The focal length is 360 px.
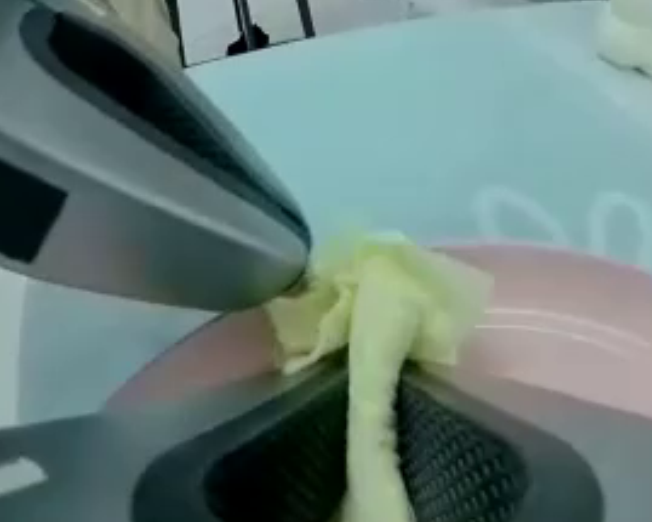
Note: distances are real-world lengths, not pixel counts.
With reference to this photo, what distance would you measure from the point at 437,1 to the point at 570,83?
5.768 feet

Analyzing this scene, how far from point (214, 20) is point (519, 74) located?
2347 mm

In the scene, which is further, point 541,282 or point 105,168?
point 541,282

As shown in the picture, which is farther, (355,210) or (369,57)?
(369,57)

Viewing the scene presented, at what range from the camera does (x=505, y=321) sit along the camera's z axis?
0.386 feet

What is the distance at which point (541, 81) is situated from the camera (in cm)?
21.7

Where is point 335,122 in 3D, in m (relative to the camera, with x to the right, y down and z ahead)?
(0.005, -0.081, 0.207)

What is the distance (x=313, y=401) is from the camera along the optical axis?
91 mm

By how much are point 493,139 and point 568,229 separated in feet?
0.23

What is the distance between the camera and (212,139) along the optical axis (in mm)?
92

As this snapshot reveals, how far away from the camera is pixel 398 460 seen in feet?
0.33

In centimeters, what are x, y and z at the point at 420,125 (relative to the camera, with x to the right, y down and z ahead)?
(5.5, -7.9, 20.0)

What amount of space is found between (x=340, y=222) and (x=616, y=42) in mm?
285

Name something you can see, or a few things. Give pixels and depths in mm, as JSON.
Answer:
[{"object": "yellow cloth", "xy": [379, 350], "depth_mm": 103}]

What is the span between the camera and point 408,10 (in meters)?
1.66

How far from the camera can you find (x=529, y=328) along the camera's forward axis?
0.12 m

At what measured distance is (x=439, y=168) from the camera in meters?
0.18

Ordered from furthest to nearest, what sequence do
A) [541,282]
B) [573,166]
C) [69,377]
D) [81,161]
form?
[573,166] → [69,377] → [541,282] → [81,161]
